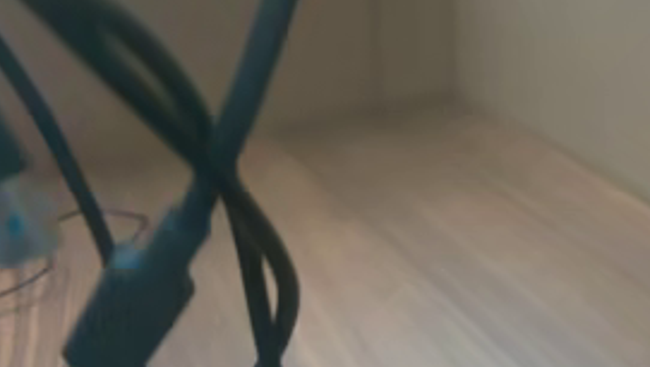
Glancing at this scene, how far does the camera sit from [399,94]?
1.117 meters

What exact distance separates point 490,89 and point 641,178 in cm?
31.1

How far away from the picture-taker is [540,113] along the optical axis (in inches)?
36.17

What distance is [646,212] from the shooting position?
73.4 centimetres

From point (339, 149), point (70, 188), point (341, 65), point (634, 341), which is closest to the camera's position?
point (634, 341)

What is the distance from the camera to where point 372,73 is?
43.14 inches

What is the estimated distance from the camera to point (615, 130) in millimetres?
783

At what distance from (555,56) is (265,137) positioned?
1.279ft

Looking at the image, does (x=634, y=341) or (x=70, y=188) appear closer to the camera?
(x=634, y=341)

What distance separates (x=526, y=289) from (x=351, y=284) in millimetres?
156

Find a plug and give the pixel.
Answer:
(130, 317)

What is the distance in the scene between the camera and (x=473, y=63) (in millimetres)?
1058

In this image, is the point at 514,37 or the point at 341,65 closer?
the point at 514,37

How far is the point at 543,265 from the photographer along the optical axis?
26.65 inches

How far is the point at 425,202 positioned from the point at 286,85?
331 millimetres

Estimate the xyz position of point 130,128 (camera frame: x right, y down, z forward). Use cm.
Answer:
(-23.8, -6.7, 102.7)

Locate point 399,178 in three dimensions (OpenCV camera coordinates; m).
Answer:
(0.087, -0.005, 0.881)

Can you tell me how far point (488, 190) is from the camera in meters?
0.820
